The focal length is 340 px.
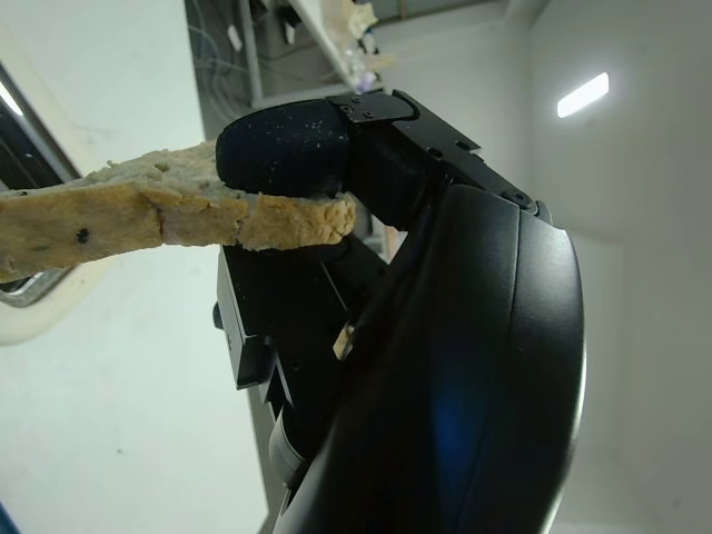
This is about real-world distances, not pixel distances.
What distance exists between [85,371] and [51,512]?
0.454ft

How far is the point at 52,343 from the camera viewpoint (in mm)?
341

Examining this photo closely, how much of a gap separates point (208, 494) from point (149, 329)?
1.013 feet

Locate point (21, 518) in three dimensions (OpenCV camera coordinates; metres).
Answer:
(-0.303, 0.238, 0.293)

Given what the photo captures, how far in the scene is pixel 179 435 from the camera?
504 millimetres

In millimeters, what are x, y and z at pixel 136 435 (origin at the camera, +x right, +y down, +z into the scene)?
(-272, 223, 430)

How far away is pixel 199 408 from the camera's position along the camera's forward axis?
0.55 meters

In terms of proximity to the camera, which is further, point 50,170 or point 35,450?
point 35,450

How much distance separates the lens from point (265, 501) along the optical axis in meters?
0.74

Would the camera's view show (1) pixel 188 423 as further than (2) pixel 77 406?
Yes

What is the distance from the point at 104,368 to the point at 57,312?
247mm

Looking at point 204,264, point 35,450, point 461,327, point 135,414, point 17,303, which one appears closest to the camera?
point 461,327

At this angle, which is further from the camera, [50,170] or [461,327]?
[50,170]

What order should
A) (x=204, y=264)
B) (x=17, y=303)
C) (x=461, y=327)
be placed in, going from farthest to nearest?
(x=204, y=264) → (x=17, y=303) → (x=461, y=327)

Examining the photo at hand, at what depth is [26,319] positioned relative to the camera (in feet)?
0.59

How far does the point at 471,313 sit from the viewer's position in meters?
0.06

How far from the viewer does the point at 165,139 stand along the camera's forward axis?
20.63 inches

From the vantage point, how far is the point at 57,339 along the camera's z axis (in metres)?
0.35

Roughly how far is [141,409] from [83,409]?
83mm

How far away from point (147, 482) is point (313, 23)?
1.54 metres

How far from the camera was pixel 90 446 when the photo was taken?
370 millimetres

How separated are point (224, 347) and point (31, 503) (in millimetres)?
341

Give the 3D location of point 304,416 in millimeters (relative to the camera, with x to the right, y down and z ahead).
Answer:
(-9, 31, 68)
